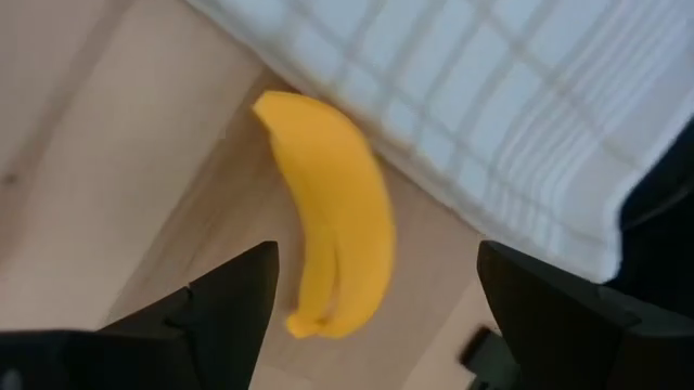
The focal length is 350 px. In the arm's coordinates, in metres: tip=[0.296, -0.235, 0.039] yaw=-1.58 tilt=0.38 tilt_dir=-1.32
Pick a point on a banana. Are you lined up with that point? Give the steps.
Banana: at (323, 157)
Where the gripper would land: (363, 243)
Offset right in the image ≈ -0.012 m
Offset up in the image ≈ 0.030 m
Image right, in the arm's axes = (cos(yaw), sin(yaw)) = (cos(-1.58), sin(-1.58)) = (-0.009, -1.000)
Image up, in the arm's axes = (-sin(yaw), cos(yaw)) = (1.000, -0.009)
Move = offset right × image right + offset up × image up = -0.012 × (-0.009, -1.000) + 0.030 × (1.000, -0.009) = (0.030, 0.012) m
Goal = tip + move = (0.296, -0.235) + (0.030, 0.012) = (0.326, -0.223) m
Distance to move = √(0.030² + 0.012²) = 0.032 m
Lined up (within 0.02 m)? 0.032 ≥ 0.02, so no
